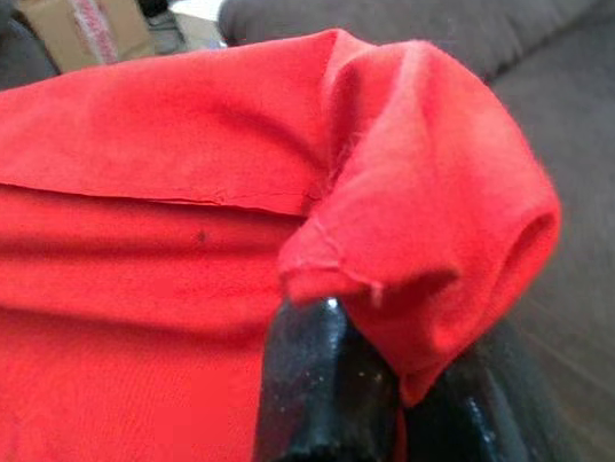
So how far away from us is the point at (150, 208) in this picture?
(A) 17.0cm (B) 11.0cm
(B) 11.0cm

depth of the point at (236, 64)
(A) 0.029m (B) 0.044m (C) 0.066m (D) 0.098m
(D) 0.098m

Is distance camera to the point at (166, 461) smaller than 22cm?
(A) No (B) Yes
(B) Yes

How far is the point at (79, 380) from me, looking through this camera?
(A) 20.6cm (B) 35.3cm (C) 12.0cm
(C) 12.0cm

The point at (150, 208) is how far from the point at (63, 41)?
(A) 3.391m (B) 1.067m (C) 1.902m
(B) 1.067m

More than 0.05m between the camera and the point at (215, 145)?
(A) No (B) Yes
(B) Yes

